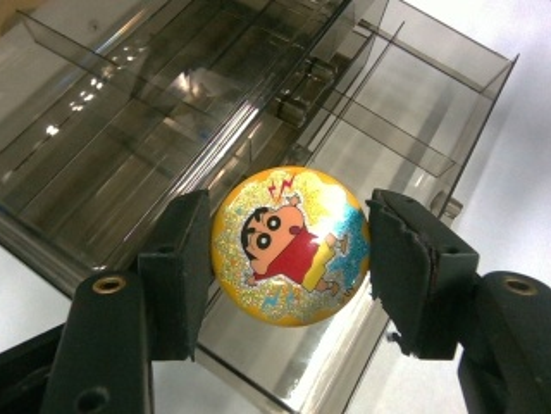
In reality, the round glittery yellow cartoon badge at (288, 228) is 0.037 m wide.
